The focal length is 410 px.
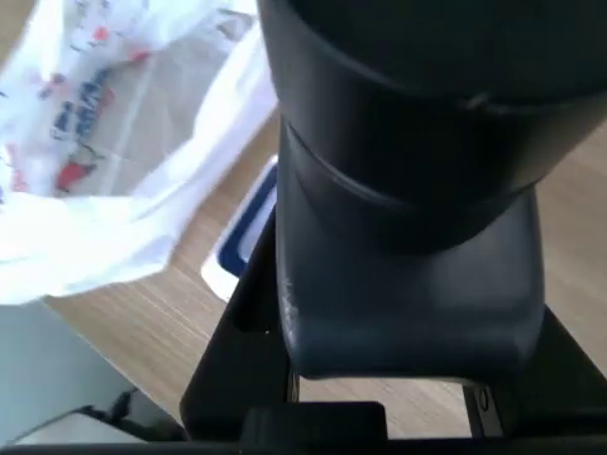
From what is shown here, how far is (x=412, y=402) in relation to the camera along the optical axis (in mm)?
294

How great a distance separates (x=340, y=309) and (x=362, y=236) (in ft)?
0.040

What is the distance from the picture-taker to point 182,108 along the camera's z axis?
1.379 feet

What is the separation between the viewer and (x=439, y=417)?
0.288 meters

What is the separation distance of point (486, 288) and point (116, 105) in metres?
0.447

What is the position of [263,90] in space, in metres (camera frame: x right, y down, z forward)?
(-0.029, -0.103, 0.311)

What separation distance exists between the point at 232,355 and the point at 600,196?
0.368 meters

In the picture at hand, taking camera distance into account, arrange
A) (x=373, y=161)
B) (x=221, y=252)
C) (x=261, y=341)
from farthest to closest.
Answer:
1. (x=221, y=252)
2. (x=261, y=341)
3. (x=373, y=161)

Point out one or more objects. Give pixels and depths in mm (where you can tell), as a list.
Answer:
- bag (80,127): 409 mm
- scanner (251,234)
- dark flat bottle (409,190): 48 mm

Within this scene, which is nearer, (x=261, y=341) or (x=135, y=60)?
(x=261, y=341)

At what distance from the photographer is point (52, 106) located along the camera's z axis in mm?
383

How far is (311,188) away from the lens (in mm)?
63

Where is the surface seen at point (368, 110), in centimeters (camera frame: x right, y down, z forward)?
(0.6, -1.1, 3.9)

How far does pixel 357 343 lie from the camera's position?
65 millimetres

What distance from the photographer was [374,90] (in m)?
0.036

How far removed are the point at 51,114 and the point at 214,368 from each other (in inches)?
15.53

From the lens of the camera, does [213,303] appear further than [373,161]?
Yes

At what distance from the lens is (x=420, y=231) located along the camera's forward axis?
0.058m
